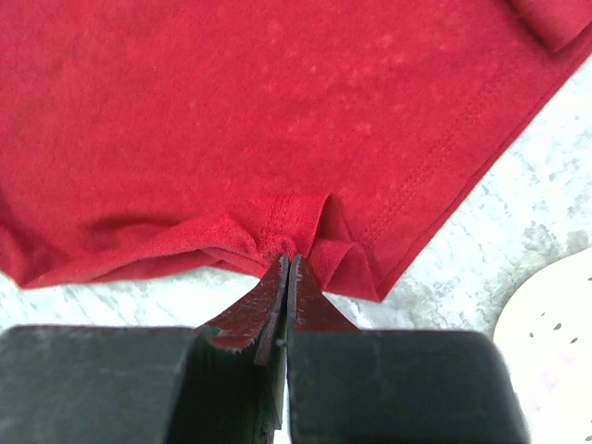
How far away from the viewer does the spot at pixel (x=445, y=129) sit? I'd say 175 millimeters.
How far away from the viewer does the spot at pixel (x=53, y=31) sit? I'd say 173 millimeters.
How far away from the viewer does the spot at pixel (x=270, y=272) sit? I'd say 124 millimeters.
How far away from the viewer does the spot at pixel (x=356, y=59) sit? I'd say 170 millimeters.
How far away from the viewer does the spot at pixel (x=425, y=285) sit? I'd say 193 millimeters.
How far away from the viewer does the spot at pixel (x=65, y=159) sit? I'd say 188 millimeters.
